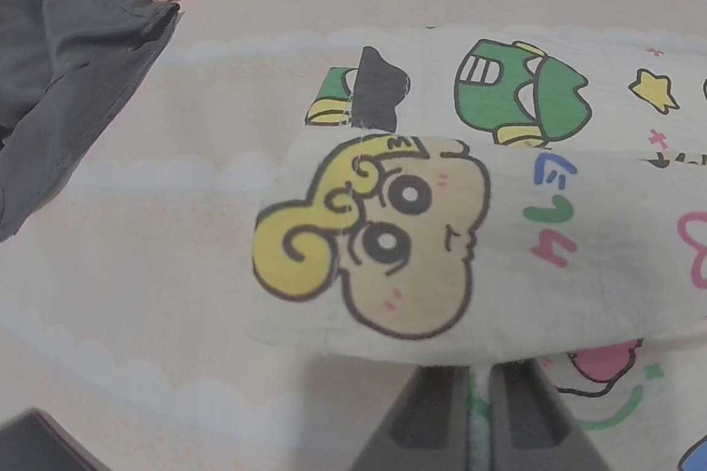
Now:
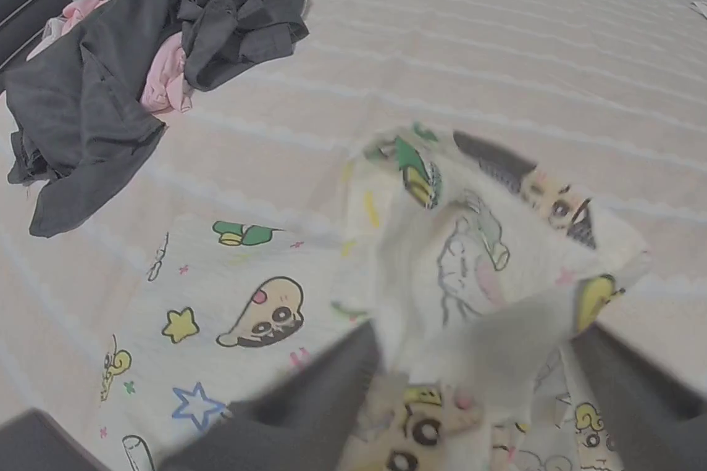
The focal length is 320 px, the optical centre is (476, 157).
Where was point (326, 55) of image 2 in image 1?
out of view
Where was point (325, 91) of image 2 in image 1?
out of view
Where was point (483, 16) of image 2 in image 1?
out of view
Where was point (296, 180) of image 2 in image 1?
out of view
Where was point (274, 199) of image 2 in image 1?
[426, 21]
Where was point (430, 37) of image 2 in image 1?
out of view
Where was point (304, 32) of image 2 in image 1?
out of view
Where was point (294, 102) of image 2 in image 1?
out of view
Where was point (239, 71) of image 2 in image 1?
out of view
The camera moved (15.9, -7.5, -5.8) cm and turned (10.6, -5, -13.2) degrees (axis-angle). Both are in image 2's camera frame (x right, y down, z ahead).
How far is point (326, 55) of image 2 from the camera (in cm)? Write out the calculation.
Same point in image 1: out of view, so can't triangulate
Depth by eye ~ 36.2 cm
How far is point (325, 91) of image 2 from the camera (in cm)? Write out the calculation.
Same point in image 1: out of view, so can't triangulate
Depth by eye ~ 31.7 cm
